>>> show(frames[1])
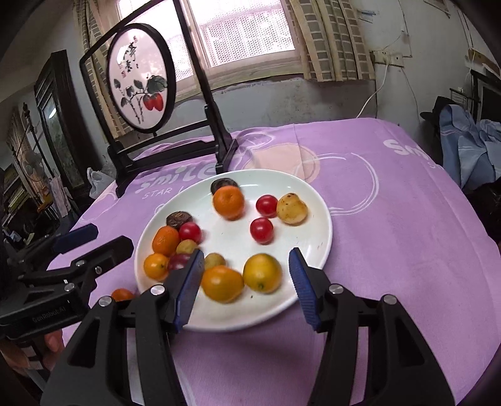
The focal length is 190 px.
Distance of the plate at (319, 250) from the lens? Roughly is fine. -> Looks like 18 cm.
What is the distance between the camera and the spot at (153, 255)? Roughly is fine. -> It's about 20 cm away.
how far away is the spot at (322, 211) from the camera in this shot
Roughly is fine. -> Depth: 21 cm.
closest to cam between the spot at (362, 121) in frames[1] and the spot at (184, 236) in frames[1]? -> The spot at (184, 236) in frames[1] sits closer.
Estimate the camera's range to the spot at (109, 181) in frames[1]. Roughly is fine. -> I'd say 99 cm.
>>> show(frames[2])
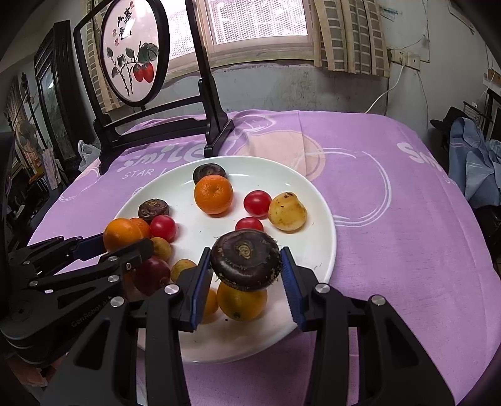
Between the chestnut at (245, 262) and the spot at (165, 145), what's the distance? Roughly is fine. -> They're about 40 cm apart.
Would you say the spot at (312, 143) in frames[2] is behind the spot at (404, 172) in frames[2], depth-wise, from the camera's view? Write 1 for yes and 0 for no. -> 1
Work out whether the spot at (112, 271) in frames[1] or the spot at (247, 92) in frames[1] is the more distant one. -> The spot at (247, 92) in frames[1] is deeper.
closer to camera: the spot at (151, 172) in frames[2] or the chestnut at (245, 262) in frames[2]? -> Pretty sure it's the chestnut at (245, 262) in frames[2].
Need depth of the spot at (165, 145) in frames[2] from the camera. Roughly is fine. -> 41 cm.
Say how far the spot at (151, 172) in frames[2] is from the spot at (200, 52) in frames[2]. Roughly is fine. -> Roughly 24 cm.
